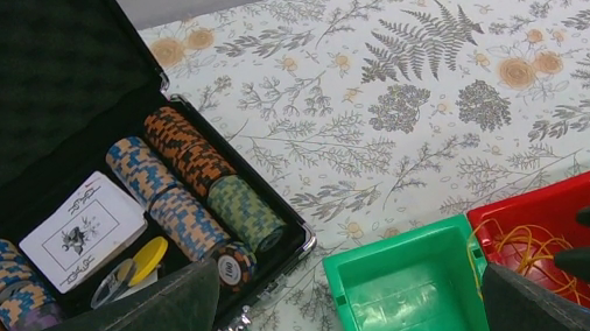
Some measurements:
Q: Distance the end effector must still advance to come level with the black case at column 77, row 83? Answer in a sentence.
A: The remaining forward travel before the fingers are even with the black case at column 77, row 83 is 25.8 cm.
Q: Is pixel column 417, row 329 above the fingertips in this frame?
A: No.
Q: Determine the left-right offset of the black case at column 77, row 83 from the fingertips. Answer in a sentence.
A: Relative to the jaws, the side-to-side position of the black case at column 77, row 83 is 24.0 cm to the left.
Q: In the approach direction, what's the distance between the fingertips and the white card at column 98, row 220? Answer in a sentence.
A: The fingertips would come level with the white card at column 98, row 220 after a forward move of 17.6 cm.
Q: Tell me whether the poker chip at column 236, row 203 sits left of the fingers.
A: Yes.
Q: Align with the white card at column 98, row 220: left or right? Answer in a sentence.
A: Aligning the TCP with the white card at column 98, row 220 requires a shift to the left.
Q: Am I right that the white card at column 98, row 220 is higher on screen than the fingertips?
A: Yes.
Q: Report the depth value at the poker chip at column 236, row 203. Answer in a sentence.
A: The estimated depth of the poker chip at column 236, row 203 from the camera is 39.7 cm.
